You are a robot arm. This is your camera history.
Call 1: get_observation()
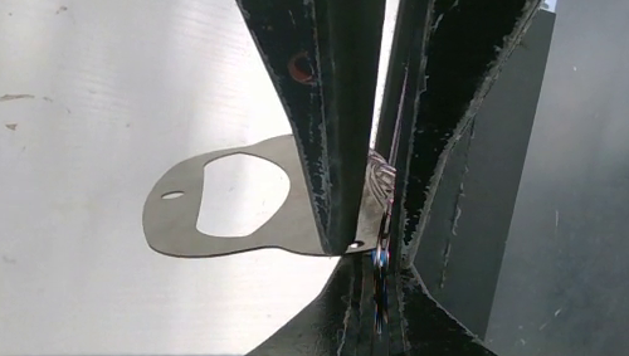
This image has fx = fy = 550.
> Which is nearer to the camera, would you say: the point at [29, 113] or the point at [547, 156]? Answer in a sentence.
Comparing the point at [29, 113] and the point at [547, 156], the smaller distance from the camera belongs to the point at [29, 113].
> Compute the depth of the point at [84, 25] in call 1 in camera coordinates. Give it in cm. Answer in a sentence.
Along the camera's viewing axis, the point at [84, 25] in call 1 is 33.8 cm out.
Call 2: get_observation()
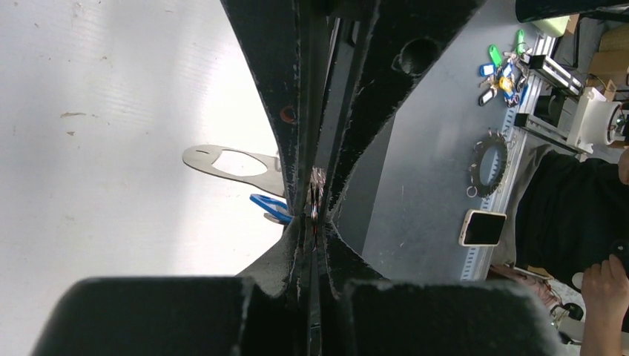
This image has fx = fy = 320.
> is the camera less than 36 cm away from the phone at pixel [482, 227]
No
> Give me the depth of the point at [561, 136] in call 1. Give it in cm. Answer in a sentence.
From the lens, the point at [561, 136] in call 1 is about 49.9 cm away.
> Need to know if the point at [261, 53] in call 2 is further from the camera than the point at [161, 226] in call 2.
No
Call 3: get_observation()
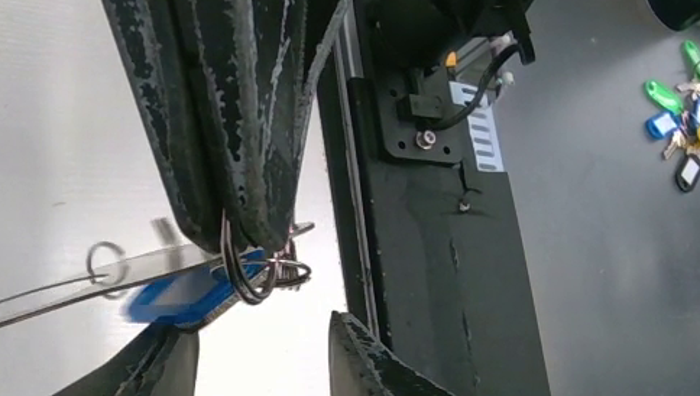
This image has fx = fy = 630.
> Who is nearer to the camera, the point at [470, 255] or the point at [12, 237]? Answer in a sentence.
Of the point at [470, 255] and the point at [12, 237], nearest the camera position is the point at [12, 237].
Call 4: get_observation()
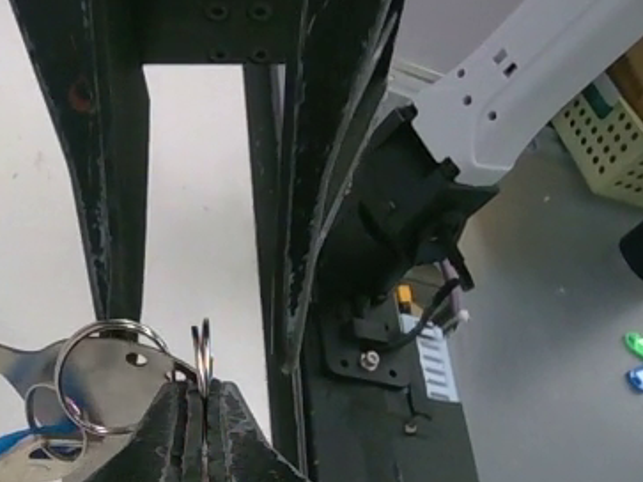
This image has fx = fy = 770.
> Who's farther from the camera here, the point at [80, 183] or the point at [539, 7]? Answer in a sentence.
In terms of distance to the camera, between the point at [80, 183] and the point at [539, 7] the larger belongs to the point at [539, 7].
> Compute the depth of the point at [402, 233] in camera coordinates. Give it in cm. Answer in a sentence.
By my estimate, the point at [402, 233] is 53.4 cm from the camera.
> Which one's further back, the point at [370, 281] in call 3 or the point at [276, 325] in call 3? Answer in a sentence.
Between the point at [370, 281] in call 3 and the point at [276, 325] in call 3, the one lying at greater depth is the point at [370, 281] in call 3.
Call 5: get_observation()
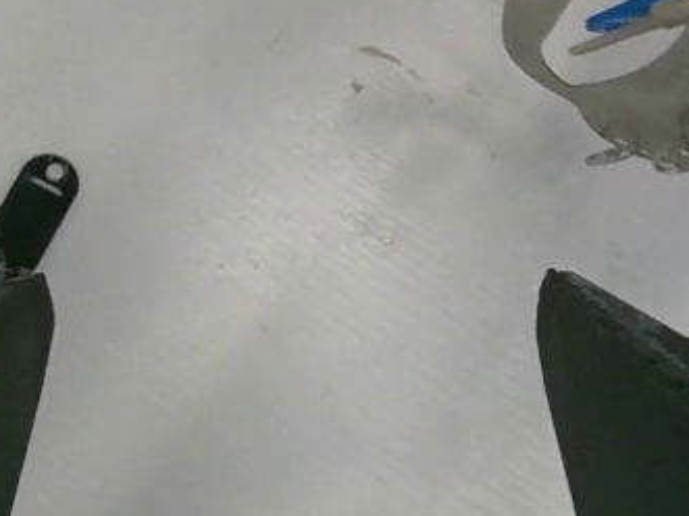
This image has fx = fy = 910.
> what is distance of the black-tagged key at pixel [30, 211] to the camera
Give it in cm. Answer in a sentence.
The black-tagged key at pixel [30, 211] is at a depth of 31.7 cm.
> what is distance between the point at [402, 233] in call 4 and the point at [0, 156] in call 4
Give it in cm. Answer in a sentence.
The straight-line distance between the point at [402, 233] in call 4 and the point at [0, 156] in call 4 is 28.0 cm.
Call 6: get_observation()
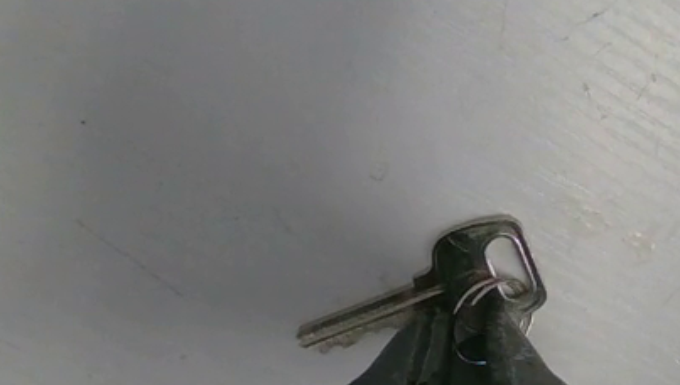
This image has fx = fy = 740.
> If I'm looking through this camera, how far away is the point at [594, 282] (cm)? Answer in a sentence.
The camera's distance to the point at [594, 282] comes out to 14.8 cm.
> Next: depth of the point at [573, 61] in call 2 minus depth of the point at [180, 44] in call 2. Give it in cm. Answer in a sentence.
Compared with the point at [180, 44] in call 2, the point at [573, 61] in call 2 is farther from the lens by 241.1 cm.
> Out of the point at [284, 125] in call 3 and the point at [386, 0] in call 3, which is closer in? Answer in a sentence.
Of the point at [284, 125] in call 3 and the point at [386, 0] in call 3, the one in front from the camera's view is the point at [284, 125] in call 3.
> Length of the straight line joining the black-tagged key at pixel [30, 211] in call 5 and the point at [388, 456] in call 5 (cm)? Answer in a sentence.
The segment joining the black-tagged key at pixel [30, 211] in call 5 and the point at [388, 456] in call 5 has a length of 15.8 cm.
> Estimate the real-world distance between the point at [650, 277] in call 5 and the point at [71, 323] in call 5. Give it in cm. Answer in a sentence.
The estimated distance from the point at [71, 323] in call 5 to the point at [650, 277] in call 5 is 22.1 cm.
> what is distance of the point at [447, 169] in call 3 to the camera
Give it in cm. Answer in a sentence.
Looking through the camera, the point at [447, 169] in call 3 is about 46.9 cm away.
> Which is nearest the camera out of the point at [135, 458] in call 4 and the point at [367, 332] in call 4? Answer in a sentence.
Comparing the point at [135, 458] in call 4 with the point at [367, 332] in call 4, the nearer to the camera is the point at [135, 458] in call 4.
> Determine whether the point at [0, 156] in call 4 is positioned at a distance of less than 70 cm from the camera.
Yes
